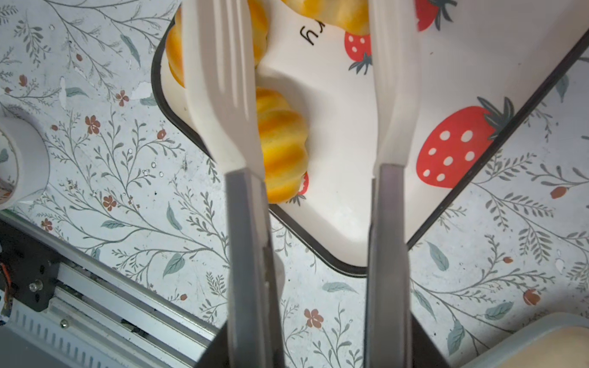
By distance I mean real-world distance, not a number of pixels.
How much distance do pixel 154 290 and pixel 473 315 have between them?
12.22 inches

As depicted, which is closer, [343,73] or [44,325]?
[343,73]

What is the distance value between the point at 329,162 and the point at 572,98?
0.608 feet

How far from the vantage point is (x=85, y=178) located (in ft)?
1.10

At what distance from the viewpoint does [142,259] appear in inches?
13.04

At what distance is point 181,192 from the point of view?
301mm

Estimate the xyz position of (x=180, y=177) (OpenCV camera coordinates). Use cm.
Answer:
(-11.1, -0.7, 29.8)

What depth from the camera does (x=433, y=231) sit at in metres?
0.23

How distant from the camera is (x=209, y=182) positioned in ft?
0.95

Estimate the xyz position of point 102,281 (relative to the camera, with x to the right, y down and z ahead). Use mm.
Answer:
(-212, 98, 357)

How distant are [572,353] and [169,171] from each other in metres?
0.35

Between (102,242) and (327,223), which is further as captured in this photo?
(102,242)

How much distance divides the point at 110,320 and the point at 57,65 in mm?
265

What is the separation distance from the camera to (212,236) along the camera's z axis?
0.984 ft

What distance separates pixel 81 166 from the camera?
0.33m

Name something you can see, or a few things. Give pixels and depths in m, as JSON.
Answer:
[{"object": "tray", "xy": [514, 43], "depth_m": 0.186}]

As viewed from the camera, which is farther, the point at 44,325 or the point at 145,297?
the point at 44,325

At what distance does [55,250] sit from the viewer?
1.198 feet
